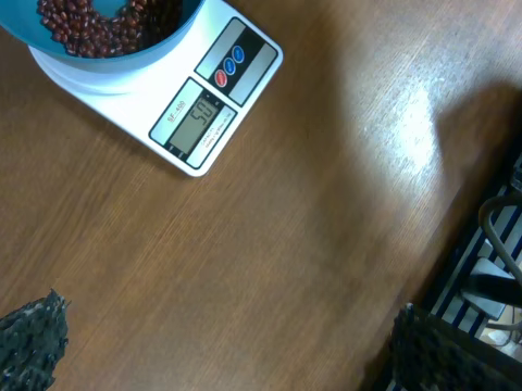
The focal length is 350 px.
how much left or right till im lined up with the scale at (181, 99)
4.9 cm left
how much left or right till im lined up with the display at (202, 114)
3.0 cm left
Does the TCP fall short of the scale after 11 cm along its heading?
Yep
